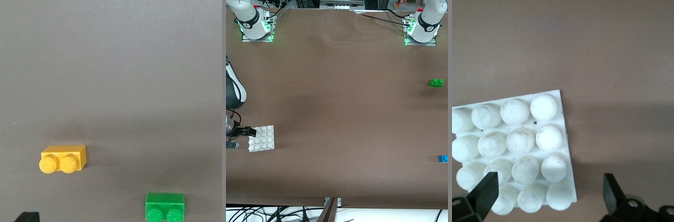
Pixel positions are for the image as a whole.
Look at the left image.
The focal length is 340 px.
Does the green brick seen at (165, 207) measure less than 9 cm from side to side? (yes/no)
yes

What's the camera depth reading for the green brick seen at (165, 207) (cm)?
Its depth is about 53.4 cm.

